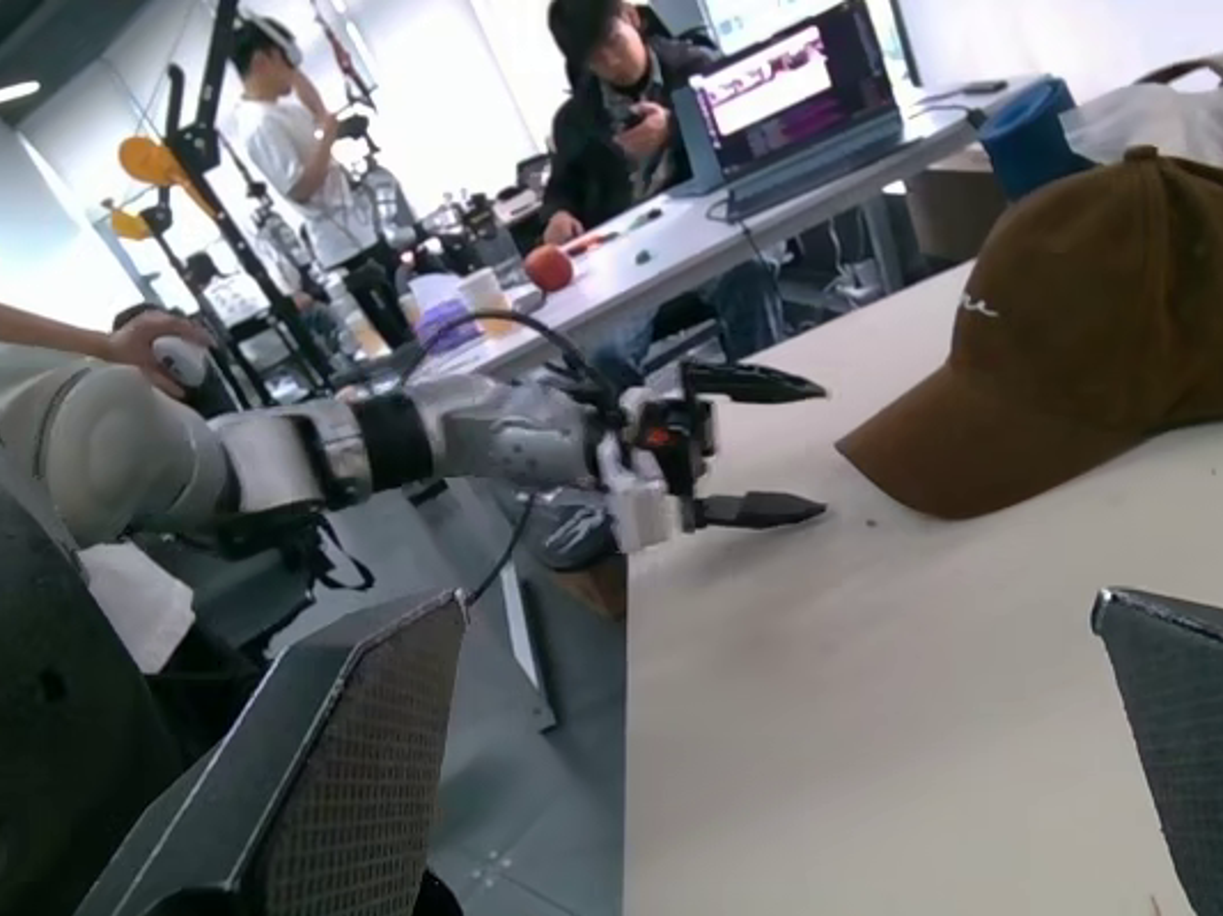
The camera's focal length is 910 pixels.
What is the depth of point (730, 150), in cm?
155.0
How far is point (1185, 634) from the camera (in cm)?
8.6
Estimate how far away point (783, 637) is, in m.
0.49
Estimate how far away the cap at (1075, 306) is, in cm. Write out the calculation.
Actual span: about 14.2 cm
Endpoints: (1033, 193), (1128, 447)
Span in pixels = sqrt((1128 - 1033)^2 + (447 - 193)^2) = 271 px
Distance = focal length * actual span / span in pixels = 910 * 14.2 / 271 = 47.7 cm
